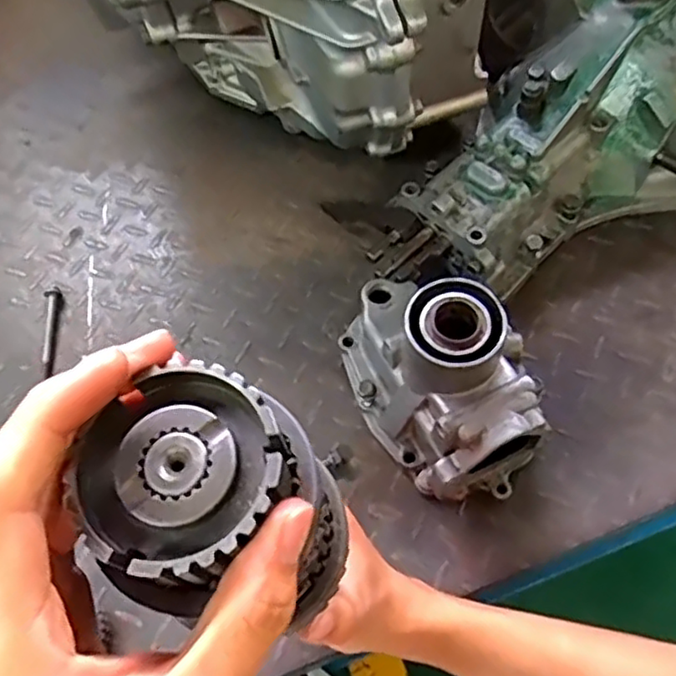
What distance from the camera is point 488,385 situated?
44.3 centimetres

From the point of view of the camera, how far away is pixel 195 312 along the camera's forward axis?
60.4cm

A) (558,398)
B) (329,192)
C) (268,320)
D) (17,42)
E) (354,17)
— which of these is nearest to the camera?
(354,17)

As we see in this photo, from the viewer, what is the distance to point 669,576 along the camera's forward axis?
3.607ft

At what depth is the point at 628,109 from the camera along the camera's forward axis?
55.5 centimetres

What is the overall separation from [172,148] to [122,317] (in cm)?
21.5

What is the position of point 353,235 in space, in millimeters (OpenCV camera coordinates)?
(14, -99, 631)

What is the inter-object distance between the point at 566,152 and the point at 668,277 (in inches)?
5.90

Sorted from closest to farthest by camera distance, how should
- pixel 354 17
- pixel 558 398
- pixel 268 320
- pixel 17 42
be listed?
pixel 354 17, pixel 558 398, pixel 268 320, pixel 17 42

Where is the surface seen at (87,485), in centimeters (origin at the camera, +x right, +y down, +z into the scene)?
(-6.7, 3.9, 17.6)

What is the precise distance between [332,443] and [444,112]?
327mm

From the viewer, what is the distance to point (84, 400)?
0.161m

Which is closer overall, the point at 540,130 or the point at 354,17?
the point at 354,17

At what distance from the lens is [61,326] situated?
0.607 m

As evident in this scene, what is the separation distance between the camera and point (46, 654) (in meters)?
0.149

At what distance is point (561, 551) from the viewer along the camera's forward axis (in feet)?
1.582

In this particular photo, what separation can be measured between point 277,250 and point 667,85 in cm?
36.3

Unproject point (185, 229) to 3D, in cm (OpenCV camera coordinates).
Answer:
(-15.1, -10.8, 65.3)

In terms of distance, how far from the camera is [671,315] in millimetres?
566

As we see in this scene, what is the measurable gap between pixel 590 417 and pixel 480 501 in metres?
0.115

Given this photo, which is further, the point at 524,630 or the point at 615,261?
the point at 615,261

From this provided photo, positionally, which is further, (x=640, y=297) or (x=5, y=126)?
(x=5, y=126)

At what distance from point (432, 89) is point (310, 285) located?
207 mm
